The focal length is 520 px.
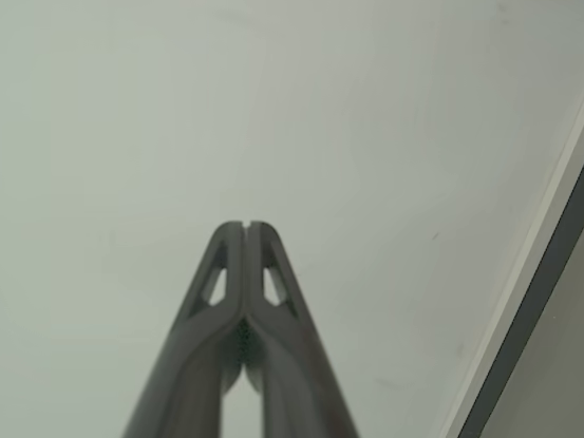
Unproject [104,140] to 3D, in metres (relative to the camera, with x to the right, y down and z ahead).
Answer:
(-0.213, -0.088, 0.561)

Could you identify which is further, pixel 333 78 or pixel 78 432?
pixel 78 432

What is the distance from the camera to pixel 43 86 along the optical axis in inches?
20.61

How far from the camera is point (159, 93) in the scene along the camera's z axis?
21.37 inches

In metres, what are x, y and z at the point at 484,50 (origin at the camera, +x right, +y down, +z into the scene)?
(0.203, -0.181, 0.558)

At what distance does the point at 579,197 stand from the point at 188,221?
19.05 inches

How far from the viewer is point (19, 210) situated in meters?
0.592

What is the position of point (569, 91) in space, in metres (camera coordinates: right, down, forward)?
(0.310, -0.144, 0.593)

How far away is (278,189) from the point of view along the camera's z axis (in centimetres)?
61.4

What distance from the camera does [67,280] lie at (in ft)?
2.129

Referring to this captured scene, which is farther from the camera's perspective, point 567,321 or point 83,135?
point 567,321

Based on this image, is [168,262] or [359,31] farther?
[168,262]

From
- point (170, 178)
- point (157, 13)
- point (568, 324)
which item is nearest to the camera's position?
point (157, 13)

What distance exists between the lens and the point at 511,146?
0.618 m

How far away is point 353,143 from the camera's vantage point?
59.5cm

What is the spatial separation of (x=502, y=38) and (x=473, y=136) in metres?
0.111

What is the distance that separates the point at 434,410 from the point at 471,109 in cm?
49.1

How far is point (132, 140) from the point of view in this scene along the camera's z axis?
0.565 meters

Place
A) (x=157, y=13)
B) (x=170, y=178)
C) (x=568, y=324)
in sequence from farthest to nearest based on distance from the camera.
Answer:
(x=568, y=324)
(x=170, y=178)
(x=157, y=13)

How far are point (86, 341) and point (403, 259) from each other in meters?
0.450

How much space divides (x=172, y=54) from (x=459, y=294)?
0.490 meters

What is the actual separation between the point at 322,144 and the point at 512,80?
0.719 ft

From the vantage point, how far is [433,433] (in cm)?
86.3
